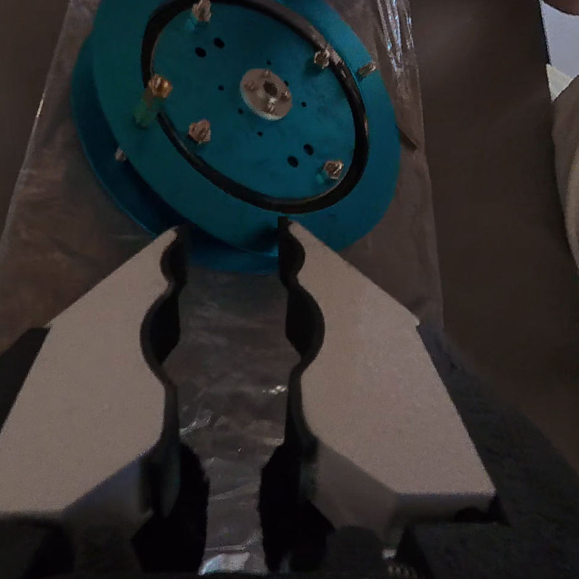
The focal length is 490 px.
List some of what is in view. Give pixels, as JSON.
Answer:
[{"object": "black rubber ring", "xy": [227, 185]}, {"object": "clear plastic bag", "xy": [224, 373]}]

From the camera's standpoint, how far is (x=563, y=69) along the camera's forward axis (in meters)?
2.044

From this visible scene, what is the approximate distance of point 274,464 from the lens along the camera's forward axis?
0.159m

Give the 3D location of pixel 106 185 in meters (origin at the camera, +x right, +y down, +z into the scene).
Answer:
(-0.058, -0.033, 0.147)

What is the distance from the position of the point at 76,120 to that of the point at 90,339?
0.092 meters

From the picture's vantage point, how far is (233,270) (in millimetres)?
162

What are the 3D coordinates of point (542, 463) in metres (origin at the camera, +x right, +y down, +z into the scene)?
(0.035, 0.024, 0.075)

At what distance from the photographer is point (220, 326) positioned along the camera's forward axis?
16.3 centimetres

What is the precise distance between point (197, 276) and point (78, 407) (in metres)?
0.093

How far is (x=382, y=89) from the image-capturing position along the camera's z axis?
20.5cm

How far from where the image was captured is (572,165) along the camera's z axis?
1.004 ft

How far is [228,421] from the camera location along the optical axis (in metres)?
0.155

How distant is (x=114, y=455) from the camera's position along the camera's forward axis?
0.068 meters
